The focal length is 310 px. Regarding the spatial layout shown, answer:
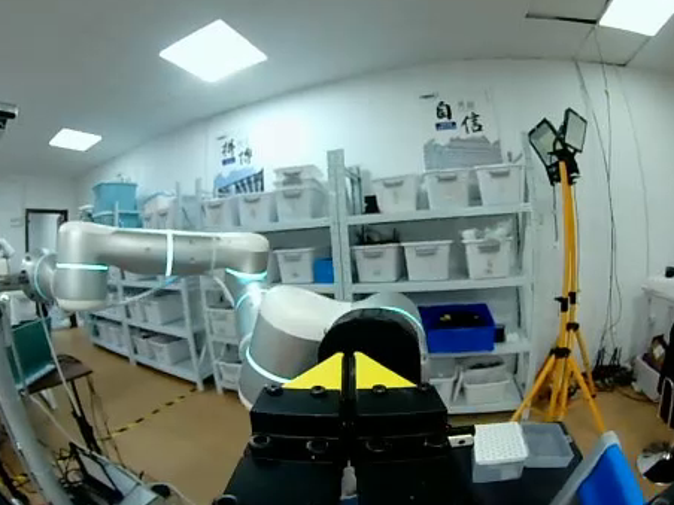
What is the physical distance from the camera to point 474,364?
2026mm

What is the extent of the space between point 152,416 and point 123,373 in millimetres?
1106

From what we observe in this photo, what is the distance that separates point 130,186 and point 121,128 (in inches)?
27.57

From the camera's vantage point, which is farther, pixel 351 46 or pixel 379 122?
pixel 379 122

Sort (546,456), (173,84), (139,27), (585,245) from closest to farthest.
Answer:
1. (546,456)
2. (139,27)
3. (585,245)
4. (173,84)

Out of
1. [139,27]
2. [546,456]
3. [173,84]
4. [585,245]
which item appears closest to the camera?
[546,456]

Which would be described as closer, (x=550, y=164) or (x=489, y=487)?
(x=489, y=487)

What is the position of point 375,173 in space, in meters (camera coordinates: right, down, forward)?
(0.289, -0.606, 2.352)

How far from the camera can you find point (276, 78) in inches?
93.13

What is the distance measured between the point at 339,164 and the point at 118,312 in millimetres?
3000

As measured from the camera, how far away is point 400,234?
218.5 cm

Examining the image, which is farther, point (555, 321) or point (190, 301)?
point (190, 301)

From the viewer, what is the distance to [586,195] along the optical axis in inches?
69.90

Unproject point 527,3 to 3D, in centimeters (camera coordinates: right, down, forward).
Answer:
(117.0, -155.2, 122.0)

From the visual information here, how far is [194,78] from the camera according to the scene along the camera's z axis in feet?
7.038

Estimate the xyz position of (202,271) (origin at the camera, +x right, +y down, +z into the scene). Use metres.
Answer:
(-0.301, 0.044, 0.656)

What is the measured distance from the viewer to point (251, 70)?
2.187m

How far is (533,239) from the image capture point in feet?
5.143

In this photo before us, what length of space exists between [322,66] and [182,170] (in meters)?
1.870

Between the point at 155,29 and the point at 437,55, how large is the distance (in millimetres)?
2086

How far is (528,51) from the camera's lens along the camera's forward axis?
5.788 ft

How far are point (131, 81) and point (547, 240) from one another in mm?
3540

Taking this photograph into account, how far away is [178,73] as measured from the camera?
6.639 feet
